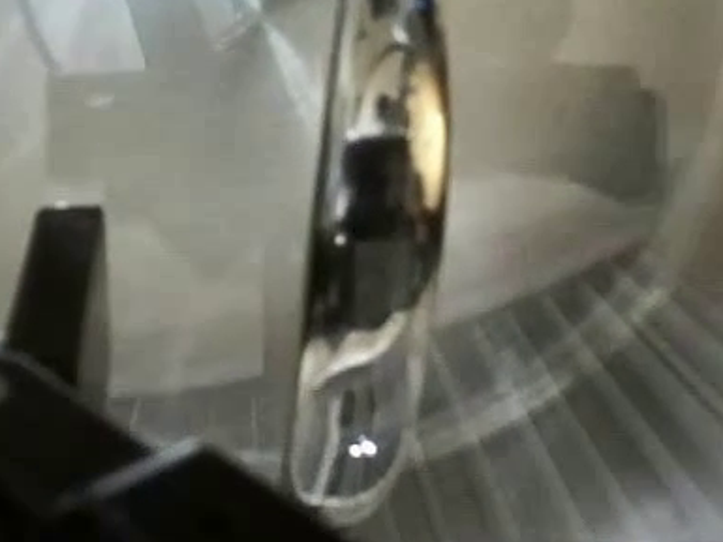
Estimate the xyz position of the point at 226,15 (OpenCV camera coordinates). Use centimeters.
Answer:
(-3.1, -5.9, 31.1)

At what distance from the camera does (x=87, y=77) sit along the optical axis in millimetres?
312

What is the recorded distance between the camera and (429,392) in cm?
34.4

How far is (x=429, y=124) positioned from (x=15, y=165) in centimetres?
18.3

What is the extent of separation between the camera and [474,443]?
0.340m

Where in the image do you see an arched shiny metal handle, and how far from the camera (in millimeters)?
[387,107], 157 millimeters

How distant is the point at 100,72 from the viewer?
312 millimetres

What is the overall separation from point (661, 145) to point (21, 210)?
0.151 metres

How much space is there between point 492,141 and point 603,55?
3.2cm

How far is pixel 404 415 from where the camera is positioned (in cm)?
17.4

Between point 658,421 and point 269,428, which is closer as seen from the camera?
point 658,421

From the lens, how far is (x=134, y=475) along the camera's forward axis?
0.098 m

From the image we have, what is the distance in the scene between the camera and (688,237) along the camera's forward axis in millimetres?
330

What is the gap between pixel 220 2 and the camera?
1.017 ft

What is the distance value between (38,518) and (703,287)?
0.805 feet

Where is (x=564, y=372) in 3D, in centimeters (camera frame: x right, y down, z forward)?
(4.8, 2.3, 34.0)
